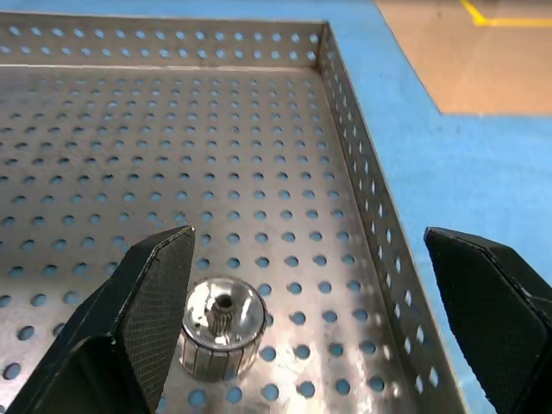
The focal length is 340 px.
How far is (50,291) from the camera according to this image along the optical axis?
0.515ft

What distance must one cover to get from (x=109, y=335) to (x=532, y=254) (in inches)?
8.33

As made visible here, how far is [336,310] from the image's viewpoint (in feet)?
0.525

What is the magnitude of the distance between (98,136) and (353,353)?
0.200m

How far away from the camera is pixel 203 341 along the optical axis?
122 millimetres

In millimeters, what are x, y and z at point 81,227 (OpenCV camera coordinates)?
(-101, 10, 180)

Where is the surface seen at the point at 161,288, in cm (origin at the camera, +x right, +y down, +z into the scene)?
(-2.4, 1.8, 7.5)

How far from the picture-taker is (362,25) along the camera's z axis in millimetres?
342

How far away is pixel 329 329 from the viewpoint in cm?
15.4

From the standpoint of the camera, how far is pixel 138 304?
0.209ft

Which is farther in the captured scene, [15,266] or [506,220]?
[506,220]

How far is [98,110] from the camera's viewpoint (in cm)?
23.9

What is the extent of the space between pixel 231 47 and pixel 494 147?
210 mm

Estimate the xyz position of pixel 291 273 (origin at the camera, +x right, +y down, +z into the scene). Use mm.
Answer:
(10, 33, 171)

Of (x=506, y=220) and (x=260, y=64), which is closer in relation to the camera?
(x=506, y=220)

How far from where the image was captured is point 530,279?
67 mm

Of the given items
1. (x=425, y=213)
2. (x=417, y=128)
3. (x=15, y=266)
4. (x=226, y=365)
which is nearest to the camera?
(x=226, y=365)

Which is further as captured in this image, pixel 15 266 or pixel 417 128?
pixel 417 128

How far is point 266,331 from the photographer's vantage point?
15.2 centimetres

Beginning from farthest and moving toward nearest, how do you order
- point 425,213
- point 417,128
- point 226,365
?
point 417,128, point 425,213, point 226,365

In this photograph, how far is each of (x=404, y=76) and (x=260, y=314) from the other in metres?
0.247

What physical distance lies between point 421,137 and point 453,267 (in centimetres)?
17.4

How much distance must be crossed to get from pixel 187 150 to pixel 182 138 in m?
0.013
